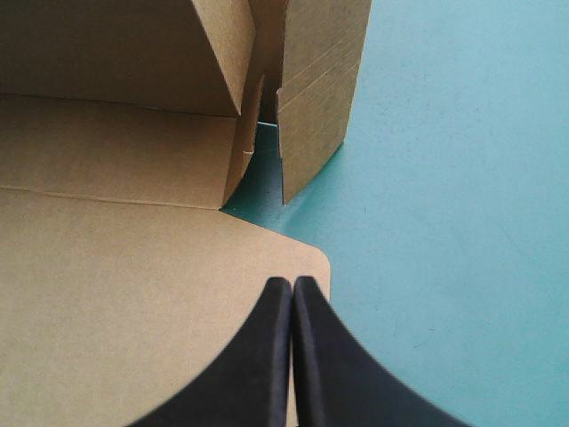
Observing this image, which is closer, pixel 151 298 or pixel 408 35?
pixel 151 298

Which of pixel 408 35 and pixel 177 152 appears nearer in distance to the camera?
pixel 177 152

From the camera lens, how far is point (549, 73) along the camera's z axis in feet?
1.493

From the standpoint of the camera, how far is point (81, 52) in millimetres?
303

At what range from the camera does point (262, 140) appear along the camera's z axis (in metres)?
0.408

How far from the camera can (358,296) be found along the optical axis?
13.52 inches

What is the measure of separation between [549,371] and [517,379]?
0.026 metres

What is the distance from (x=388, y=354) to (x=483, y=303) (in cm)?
8.6

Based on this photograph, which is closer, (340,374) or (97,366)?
(340,374)

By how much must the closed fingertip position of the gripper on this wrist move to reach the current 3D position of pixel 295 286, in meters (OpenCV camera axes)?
(0.002, -0.008, -0.009)

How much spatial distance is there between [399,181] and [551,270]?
0.139 m

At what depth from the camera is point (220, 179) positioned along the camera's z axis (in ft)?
1.260

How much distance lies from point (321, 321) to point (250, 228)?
0.904 ft

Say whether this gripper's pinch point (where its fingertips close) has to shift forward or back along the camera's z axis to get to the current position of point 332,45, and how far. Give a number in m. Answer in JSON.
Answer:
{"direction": "forward", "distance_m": 0.145}

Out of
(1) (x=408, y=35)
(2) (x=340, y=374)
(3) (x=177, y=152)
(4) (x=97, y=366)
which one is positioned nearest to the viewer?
(2) (x=340, y=374)

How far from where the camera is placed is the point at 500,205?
1.258 ft

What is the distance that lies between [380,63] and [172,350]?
1.095 feet

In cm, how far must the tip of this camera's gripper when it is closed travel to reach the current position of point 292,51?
14.8

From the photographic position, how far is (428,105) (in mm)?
431

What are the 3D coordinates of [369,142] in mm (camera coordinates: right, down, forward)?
(80, -47, 410)

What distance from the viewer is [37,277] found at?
13.37 inches

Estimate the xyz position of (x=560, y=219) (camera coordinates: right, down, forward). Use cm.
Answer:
(23.7, 2.3, 37.9)

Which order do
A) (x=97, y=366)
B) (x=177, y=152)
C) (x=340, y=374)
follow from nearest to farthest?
1. (x=340, y=374)
2. (x=97, y=366)
3. (x=177, y=152)

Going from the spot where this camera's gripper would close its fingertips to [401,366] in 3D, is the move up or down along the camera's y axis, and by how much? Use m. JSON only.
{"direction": "down", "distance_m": 0.094}

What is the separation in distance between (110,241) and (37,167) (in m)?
0.100

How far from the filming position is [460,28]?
0.480m

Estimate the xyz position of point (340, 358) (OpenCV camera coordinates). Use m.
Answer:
(0.010, 0.030, 0.079)
